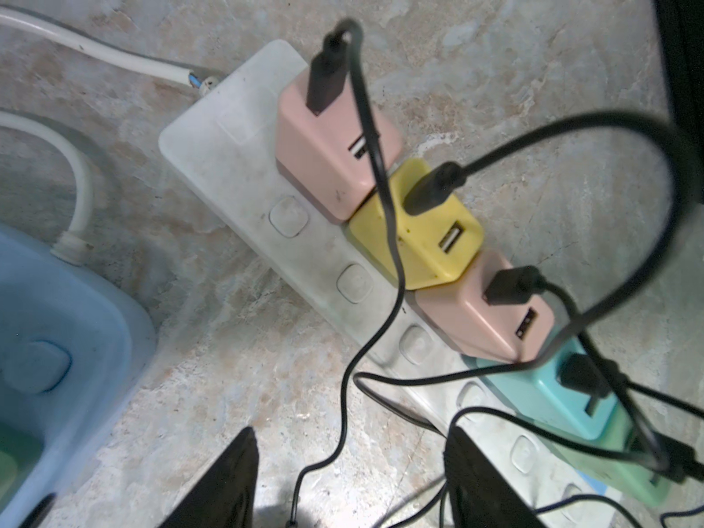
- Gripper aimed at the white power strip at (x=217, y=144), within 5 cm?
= No.
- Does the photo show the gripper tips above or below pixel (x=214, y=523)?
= Above.
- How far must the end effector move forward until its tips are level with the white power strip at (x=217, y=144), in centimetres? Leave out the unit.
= 7.8
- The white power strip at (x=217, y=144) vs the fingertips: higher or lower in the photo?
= Higher.
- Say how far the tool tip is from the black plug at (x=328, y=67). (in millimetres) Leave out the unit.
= 104
